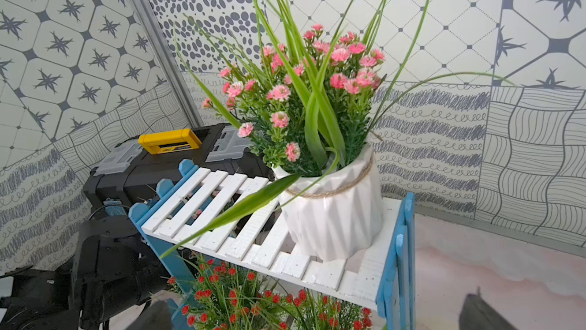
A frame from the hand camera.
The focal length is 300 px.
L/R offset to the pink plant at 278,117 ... 19 millimeters to the left
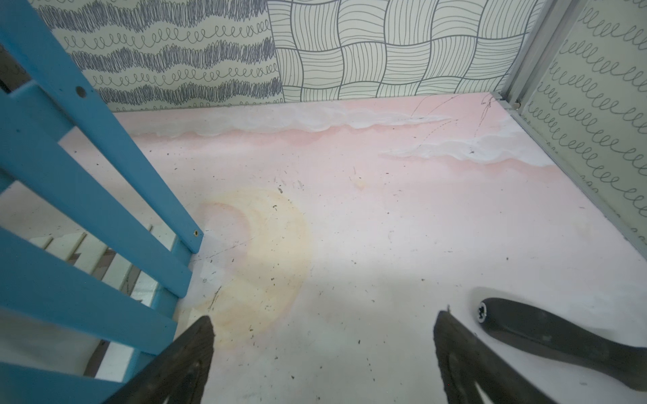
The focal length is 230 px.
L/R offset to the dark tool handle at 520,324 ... 124 millimeters to the right
